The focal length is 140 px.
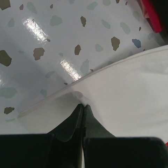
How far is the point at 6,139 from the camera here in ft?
0.110

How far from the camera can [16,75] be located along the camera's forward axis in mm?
171

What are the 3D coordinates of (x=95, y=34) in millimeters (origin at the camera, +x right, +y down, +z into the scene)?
(16, -69, 189)

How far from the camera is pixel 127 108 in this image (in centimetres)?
22.5

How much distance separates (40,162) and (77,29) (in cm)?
17.5

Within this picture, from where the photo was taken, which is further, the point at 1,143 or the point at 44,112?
the point at 44,112

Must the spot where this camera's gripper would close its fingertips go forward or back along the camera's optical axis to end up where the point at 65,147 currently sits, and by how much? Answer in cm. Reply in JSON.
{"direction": "back", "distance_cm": 10.4}

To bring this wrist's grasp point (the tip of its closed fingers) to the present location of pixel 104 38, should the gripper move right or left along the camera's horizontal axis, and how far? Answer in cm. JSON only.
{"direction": "right", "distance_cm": 3.0}

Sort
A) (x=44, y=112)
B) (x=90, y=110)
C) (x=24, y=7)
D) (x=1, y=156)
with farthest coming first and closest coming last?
(x=44, y=112) > (x=24, y=7) > (x=90, y=110) > (x=1, y=156)

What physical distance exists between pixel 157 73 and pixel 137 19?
3.74 inches

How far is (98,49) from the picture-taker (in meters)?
0.194

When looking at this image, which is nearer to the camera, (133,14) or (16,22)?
(16,22)

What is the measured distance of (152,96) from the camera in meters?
0.234

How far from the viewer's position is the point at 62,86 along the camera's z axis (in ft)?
0.624

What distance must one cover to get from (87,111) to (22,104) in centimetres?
10.2

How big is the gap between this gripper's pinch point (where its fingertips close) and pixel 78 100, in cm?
5.1

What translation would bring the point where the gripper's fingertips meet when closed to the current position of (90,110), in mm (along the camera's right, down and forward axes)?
(5, -2, -26)

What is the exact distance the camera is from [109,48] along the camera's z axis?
7.83 inches

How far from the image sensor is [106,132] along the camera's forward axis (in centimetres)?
7.7

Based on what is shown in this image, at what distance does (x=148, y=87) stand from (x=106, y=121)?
0.306ft

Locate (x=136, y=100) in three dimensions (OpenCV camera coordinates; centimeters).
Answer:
(9.0, 2.8, 22.7)

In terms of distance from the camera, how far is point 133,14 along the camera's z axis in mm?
199

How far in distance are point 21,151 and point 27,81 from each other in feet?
0.512

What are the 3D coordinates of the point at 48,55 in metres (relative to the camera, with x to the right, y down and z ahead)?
(-0.045, -0.036, 0.177)

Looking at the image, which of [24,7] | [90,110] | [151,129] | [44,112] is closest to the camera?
[90,110]

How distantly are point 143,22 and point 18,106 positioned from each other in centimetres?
21.8

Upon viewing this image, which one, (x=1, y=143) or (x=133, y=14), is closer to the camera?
(x=1, y=143)
